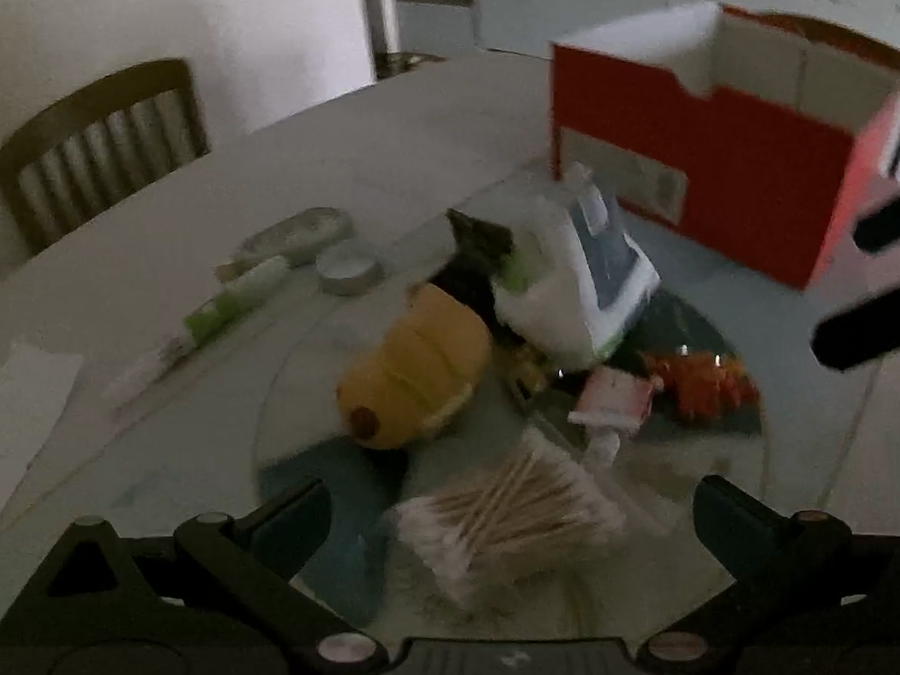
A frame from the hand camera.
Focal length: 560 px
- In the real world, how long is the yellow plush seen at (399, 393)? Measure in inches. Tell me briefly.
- close to 2.9 inches
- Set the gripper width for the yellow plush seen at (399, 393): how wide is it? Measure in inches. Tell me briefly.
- Somewhere near 1.7 inches.
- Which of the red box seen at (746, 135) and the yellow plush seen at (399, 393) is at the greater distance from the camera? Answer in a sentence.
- The red box is the farther one.
